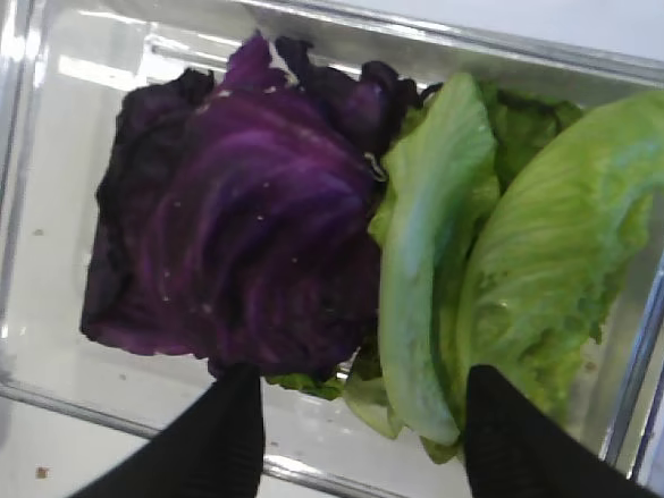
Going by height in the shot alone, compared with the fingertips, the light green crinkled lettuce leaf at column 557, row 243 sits higher.
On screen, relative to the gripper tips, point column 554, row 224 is higher.
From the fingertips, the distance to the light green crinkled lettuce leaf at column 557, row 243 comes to 2.8 in.
